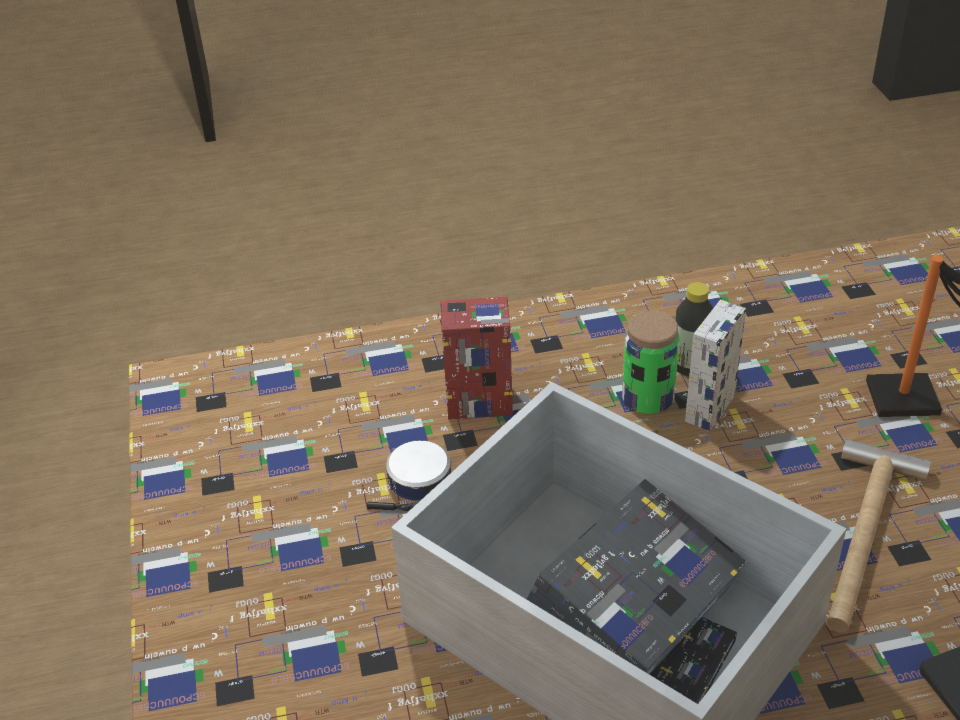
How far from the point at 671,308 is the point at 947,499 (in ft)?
1.68

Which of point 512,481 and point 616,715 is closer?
point 616,715

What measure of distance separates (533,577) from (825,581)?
354 mm

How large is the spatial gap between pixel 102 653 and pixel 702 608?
1.43 meters

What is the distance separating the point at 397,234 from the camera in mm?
3419

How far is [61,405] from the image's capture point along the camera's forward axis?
294.9 centimetres

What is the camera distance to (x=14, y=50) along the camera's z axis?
4.33 metres

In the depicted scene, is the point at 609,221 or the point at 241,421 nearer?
the point at 241,421

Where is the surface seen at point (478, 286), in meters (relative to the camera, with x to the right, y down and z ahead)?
(-0.004, -0.190, 3.231)

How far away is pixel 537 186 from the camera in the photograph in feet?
11.71

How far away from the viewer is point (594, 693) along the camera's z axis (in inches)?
51.27

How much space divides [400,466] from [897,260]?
90.0cm

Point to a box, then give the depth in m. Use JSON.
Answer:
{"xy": [477, 357], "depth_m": 1.690}

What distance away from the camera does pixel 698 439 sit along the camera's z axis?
1.72 m

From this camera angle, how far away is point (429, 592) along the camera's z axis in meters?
1.42

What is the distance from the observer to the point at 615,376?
181.9cm

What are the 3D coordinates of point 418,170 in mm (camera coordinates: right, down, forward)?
(-180, -554, 3657)

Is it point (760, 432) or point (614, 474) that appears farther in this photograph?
point (760, 432)
